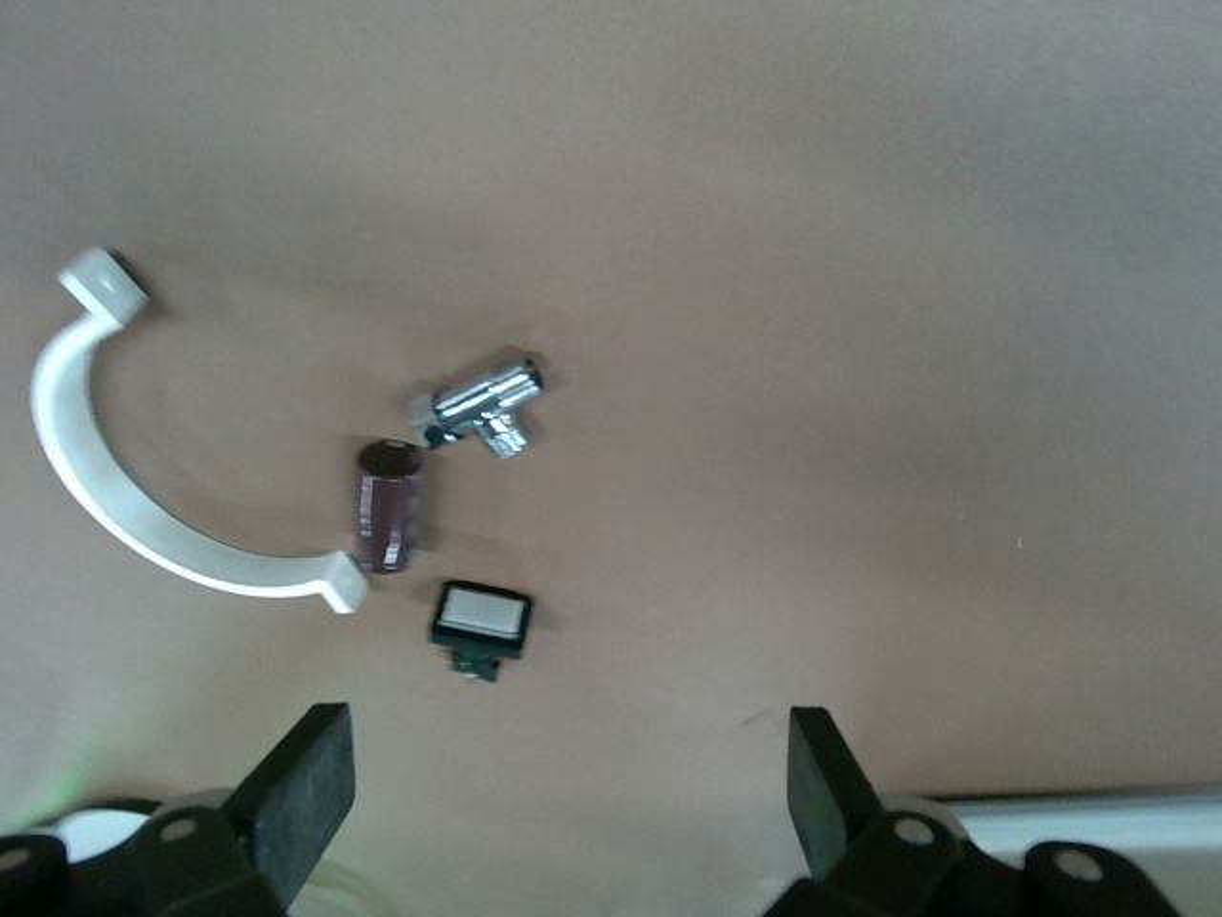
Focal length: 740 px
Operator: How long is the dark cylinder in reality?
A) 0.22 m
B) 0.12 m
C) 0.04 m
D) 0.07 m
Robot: D)
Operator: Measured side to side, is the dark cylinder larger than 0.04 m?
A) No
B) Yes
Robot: A)
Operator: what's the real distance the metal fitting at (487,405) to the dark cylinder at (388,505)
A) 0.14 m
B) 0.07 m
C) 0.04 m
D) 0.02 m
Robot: B)
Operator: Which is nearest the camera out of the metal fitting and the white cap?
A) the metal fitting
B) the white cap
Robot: A)
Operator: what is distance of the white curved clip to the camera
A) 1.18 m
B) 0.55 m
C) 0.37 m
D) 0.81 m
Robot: C)
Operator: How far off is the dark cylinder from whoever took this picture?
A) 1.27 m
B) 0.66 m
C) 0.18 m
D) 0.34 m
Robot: D)
